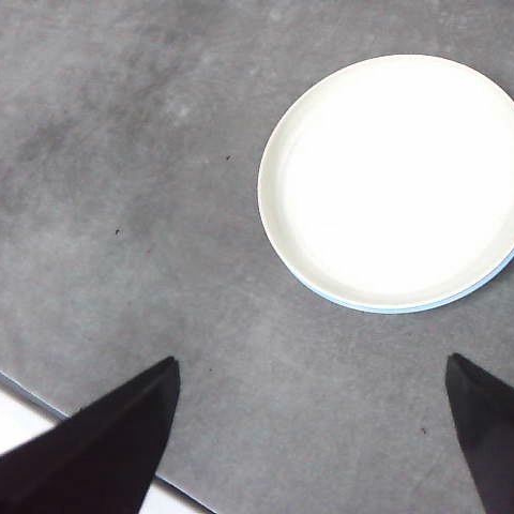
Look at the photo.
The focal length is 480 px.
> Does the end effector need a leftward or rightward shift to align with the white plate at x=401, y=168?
Right!
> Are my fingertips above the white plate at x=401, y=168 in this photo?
No
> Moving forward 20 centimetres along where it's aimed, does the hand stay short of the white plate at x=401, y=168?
yes
